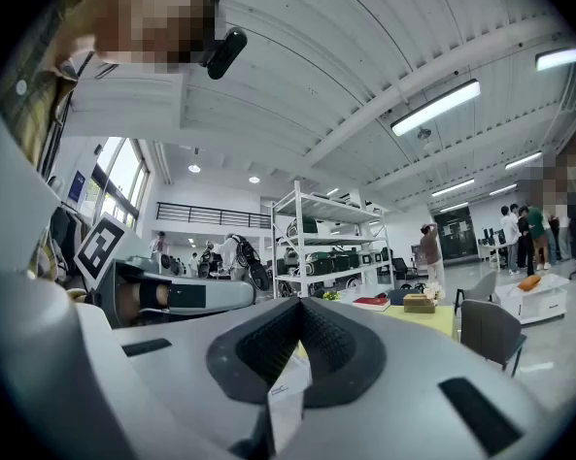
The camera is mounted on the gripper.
Which one is closer up, point (195, 182) or point (197, 304)?
Answer: point (197, 304)
Which one is closer up, point (267, 252) or point (415, 221)?
Answer: point (415, 221)
Which one is closer up, point (240, 299) or point (249, 201)?
Answer: point (240, 299)
Distance of point (237, 216) from the lens?
Answer: approx. 7.52 metres
